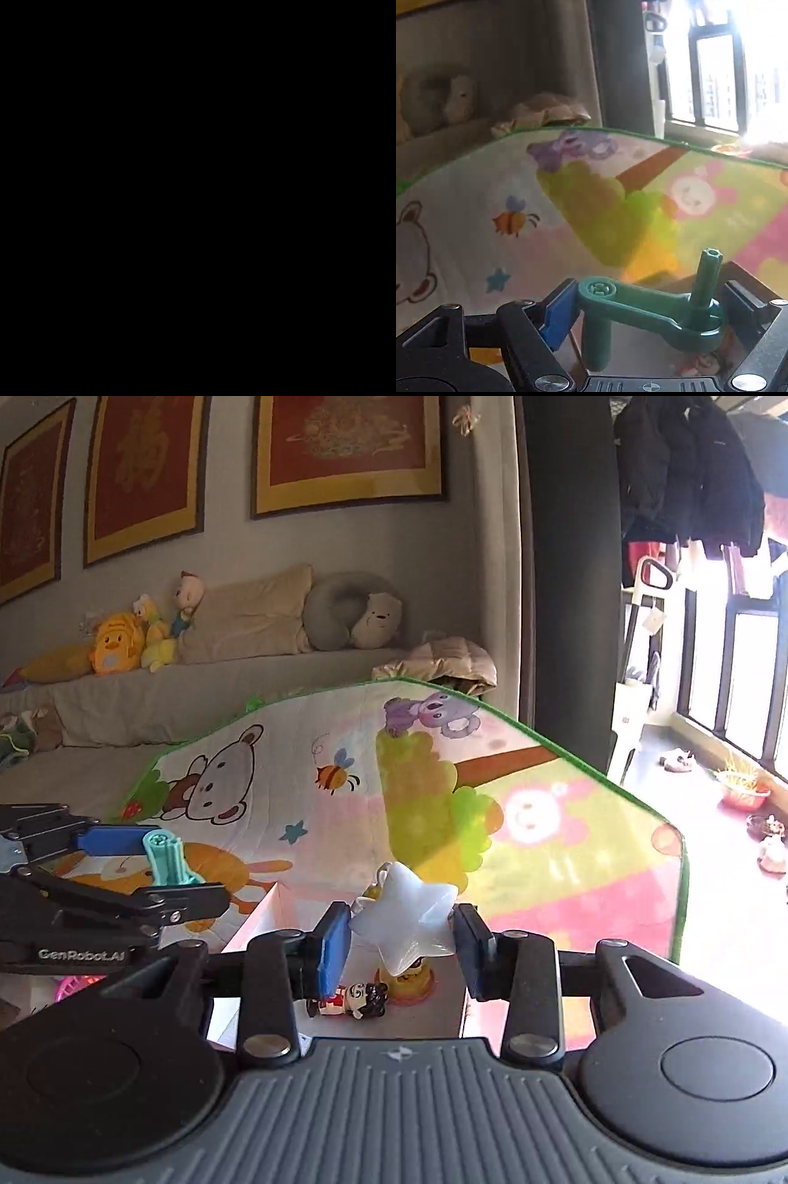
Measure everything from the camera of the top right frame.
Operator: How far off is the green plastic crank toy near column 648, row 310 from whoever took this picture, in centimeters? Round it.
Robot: 12
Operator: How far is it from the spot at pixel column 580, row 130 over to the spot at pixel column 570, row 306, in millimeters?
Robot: 549
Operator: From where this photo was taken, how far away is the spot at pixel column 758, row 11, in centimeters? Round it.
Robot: 203
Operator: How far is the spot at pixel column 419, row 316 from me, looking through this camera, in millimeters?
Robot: 483
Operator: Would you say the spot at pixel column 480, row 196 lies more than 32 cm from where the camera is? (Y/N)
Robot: Y
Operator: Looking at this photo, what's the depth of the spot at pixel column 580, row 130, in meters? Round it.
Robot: 0.65
